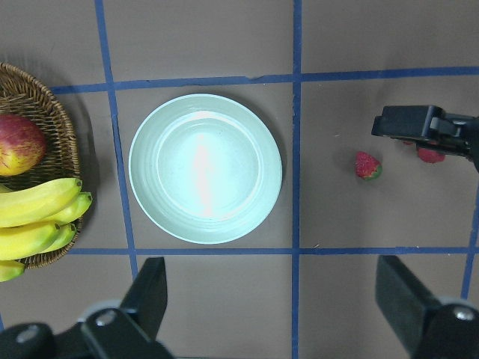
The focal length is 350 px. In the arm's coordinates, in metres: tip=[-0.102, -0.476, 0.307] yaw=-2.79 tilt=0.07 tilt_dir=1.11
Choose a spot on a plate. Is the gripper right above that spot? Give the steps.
Plate: pixel (205, 168)
Going straight down, the gripper lands at: (272, 150)
Gap right in the picture ≈ -0.088 m
Gap up in the picture ≈ -0.025 m
Picture right, in the arm's axes = (cos(yaw), sin(yaw)) = (cos(-2.79), sin(-2.79)) = (-0.939, -0.344)
Picture up, in the arm's axes = (-sin(yaw), cos(yaw)) = (0.344, -0.939)
Move = gap right × picture right + gap up × picture up = -0.088 × (-0.939, -0.344) + (-0.025) × (0.344, -0.939) = (0.074, 0.054) m
Goal = tip + move = (-0.102, -0.476) + (0.074, 0.054) = (-0.028, -0.422) m
Length of the move = √(0.074² + 0.054²) = 0.092 m
Lined up (within 0.02 m)? 0.092 ≥ 0.02, so no
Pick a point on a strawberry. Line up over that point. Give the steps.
Strawberry: pixel (368, 166)
Going straight down, the gripper lands at: (272, 150)
Gap right in the picture ≈ 0.118 m
Gap up in the picture ≈ -0.019 m
Picture right, in the arm's axes = (cos(yaw), sin(yaw)) = (cos(-2.79), sin(-2.79)) = (-0.939, -0.344)
Picture up, in the arm's axes = (-sin(yaw), cos(yaw)) = (0.344, -0.939)
Move = gap right × picture right + gap up × picture up = 0.118 × (-0.939, -0.344) + (-0.019) × (0.344, -0.939) = (-0.117, -0.023) m
Goal = tip + move = (-0.102, -0.476) + (-0.117, -0.023) = (-0.219, -0.499) m
Length of the move = √((-0.117)² + (-0.023)²) = 0.119 m
Lined up to begin with (within 0.02 m)? 0.119 ≥ 0.02, so no
